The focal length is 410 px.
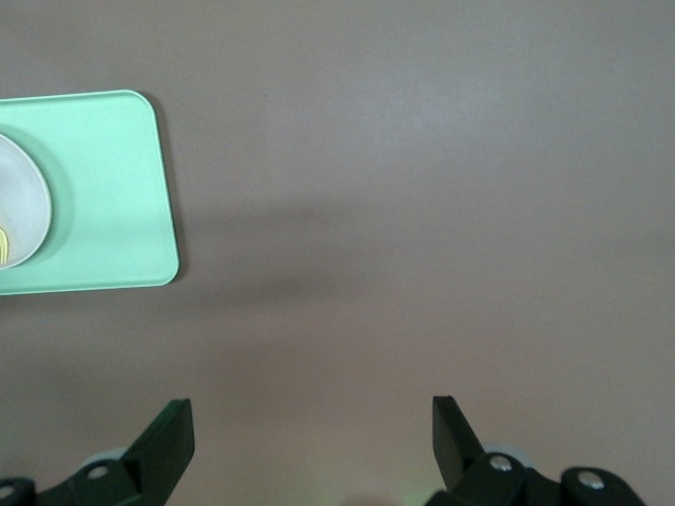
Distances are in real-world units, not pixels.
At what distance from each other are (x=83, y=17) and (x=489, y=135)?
537 millimetres

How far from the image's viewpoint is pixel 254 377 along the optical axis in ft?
2.03

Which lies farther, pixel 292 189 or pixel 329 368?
pixel 329 368

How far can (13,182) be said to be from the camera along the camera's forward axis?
0.56m

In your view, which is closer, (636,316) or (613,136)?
(613,136)

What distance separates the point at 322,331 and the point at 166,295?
9.20 inches

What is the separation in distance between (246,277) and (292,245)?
0.08m

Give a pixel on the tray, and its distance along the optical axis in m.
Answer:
[100,190], 0.558 m

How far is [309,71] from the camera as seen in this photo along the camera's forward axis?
516mm

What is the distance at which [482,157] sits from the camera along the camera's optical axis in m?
0.53

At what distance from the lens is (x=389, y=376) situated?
2.008 feet

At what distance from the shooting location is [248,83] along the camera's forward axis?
52.2 centimetres

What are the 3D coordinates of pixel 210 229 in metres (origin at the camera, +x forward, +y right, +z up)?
(0.568, -0.181, 0.035)

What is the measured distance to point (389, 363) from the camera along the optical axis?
0.61 m

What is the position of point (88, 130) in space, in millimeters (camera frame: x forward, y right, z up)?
(540, -337, 167)

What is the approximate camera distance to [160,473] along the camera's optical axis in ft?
0.40

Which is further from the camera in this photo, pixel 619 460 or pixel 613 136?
pixel 619 460

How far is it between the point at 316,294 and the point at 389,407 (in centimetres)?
21.2
